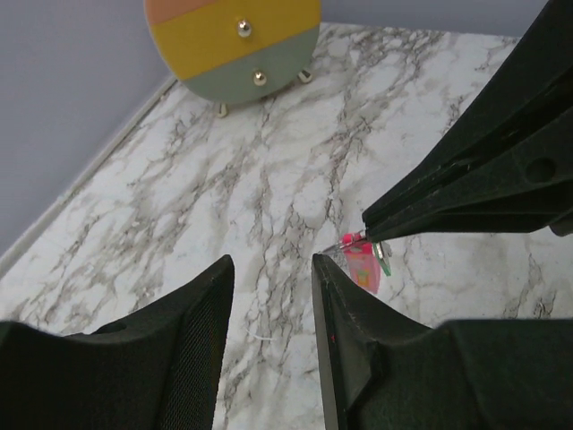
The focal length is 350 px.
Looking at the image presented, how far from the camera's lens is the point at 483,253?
37.4 centimetres

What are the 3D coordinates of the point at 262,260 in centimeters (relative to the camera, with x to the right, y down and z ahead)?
(-3.3, 4.9, 42.7)

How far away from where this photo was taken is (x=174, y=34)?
0.451 metres

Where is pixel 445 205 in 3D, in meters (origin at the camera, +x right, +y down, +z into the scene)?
(0.061, -0.006, 0.137)

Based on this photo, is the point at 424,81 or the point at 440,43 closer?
the point at 424,81

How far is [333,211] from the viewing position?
17.40 inches

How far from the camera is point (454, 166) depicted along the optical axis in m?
0.134

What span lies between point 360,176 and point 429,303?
0.598ft

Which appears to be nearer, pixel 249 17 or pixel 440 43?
pixel 249 17

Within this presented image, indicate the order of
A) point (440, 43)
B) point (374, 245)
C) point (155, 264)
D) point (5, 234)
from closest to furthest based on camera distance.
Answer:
1. point (374, 245)
2. point (155, 264)
3. point (5, 234)
4. point (440, 43)

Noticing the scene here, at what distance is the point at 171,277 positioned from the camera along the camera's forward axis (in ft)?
1.448

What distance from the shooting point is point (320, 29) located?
66.7cm

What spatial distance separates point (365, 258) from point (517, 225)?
0.248 ft

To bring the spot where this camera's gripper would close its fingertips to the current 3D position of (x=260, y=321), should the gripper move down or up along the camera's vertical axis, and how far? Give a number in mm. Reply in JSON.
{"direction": "down", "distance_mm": 93}

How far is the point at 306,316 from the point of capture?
1.242 feet

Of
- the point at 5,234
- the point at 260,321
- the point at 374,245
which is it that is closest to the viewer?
the point at 374,245

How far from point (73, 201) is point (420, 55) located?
1.992ft

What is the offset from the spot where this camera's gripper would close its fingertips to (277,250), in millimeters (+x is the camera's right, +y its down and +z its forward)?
(-7, 19, 280)

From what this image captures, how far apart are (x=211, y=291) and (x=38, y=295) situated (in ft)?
1.627

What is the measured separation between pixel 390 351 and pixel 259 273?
38.1 centimetres

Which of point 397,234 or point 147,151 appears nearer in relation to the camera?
point 397,234

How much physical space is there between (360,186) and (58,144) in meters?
0.483

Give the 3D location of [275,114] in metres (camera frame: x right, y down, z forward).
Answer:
(-0.023, -0.169, 0.563)

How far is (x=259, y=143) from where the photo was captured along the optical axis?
0.536 metres

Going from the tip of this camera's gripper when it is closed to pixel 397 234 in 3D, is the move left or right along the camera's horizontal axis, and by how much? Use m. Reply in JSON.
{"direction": "right", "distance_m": 0.058}

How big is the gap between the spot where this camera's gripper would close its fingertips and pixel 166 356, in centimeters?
8.6

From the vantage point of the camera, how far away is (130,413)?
0.187ft
